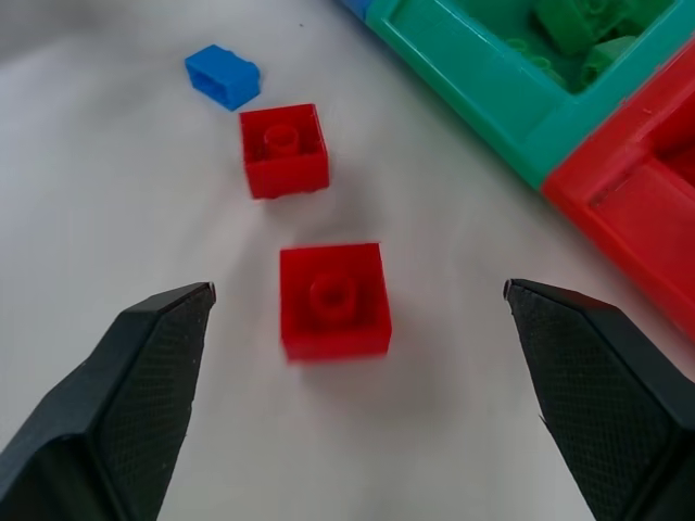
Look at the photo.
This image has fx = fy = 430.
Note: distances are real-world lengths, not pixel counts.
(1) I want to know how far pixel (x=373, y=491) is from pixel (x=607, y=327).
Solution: Straight-line distance, pixel (x=373, y=491) to pixel (x=607, y=327): 0.087 m.
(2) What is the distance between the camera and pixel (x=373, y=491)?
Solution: Along the camera's viewing axis, pixel (x=373, y=491) is 0.126 m out.
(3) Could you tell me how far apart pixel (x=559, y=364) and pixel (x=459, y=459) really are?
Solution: The straight-line distance between pixel (x=559, y=364) and pixel (x=459, y=459) is 0.063 m.
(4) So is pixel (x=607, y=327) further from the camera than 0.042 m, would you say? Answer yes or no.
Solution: Yes
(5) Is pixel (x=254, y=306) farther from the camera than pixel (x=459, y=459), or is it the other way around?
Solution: Between pixel (x=254, y=306) and pixel (x=459, y=459), the one lying at greater depth is pixel (x=254, y=306).
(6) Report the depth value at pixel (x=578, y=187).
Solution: Looking through the camera, pixel (x=578, y=187) is about 0.143 m away.
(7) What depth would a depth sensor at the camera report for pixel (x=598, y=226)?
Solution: The camera sees pixel (x=598, y=226) at a depth of 0.140 m.
